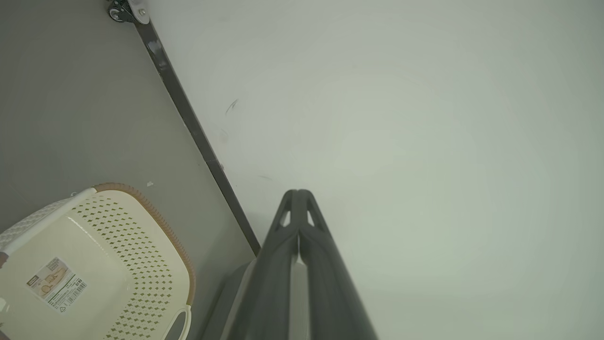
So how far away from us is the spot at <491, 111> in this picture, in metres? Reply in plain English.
0.567 m, roughly.
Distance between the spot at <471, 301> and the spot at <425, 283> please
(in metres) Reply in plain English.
It's about 0.250 m.
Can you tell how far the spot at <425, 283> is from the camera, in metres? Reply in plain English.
Roughly 0.960 m from the viewpoint.
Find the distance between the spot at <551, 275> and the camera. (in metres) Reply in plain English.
I'd estimate 0.831 m.
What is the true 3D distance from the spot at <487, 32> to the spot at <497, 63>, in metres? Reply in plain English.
About 0.076 m apart.
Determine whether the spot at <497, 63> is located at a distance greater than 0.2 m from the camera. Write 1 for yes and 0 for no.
1
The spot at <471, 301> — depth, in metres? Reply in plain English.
The camera is 0.985 m from the spot at <471, 301>.
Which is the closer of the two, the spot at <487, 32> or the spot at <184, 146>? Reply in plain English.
Going with the spot at <487, 32>.
